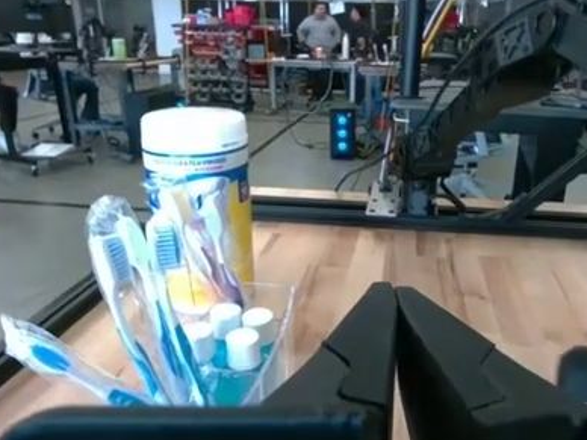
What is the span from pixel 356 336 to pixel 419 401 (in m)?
0.016

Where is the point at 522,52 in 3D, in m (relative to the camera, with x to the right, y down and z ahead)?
(0.204, -0.150, 0.414)

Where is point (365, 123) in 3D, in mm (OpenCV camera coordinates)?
(542, -721, 3617)

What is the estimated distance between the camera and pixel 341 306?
0.553 m

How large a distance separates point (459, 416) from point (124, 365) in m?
0.459

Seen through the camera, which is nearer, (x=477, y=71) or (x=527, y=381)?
(x=527, y=381)

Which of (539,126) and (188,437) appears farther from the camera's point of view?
(539,126)

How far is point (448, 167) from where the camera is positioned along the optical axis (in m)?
0.711

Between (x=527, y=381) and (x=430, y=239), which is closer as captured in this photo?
(x=527, y=381)

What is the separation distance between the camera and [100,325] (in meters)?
0.532

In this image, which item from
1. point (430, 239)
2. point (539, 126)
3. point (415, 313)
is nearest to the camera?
point (415, 313)

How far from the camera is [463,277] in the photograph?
1.968ft

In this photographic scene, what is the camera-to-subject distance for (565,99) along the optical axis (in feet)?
3.565

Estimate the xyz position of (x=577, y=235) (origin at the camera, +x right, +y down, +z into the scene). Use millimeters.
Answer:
(430, 23, 697)

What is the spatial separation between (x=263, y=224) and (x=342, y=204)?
138 mm

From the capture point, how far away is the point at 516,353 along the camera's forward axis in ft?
1.503

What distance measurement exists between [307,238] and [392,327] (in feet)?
2.129

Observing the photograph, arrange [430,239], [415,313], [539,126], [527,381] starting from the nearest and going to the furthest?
1. [527,381]
2. [415,313]
3. [430,239]
4. [539,126]

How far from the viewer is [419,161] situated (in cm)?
71.0

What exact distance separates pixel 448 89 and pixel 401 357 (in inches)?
24.64

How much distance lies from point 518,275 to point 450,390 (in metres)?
0.600

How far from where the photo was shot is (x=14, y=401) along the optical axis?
1.446ft

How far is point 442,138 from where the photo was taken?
2.114 ft
